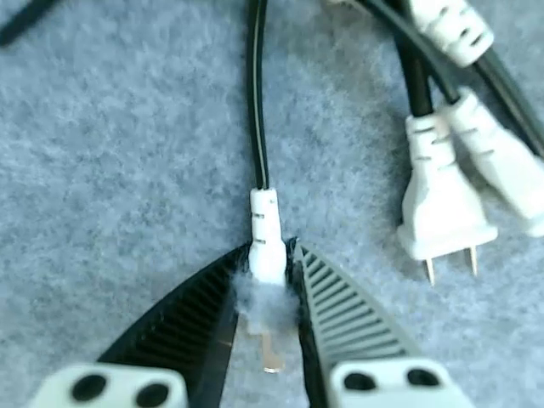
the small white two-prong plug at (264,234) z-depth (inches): 4.7
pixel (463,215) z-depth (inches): 4.9
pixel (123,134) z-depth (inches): 5.1
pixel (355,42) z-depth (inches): 4.6
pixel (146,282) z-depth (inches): 6.0
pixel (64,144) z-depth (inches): 5.2
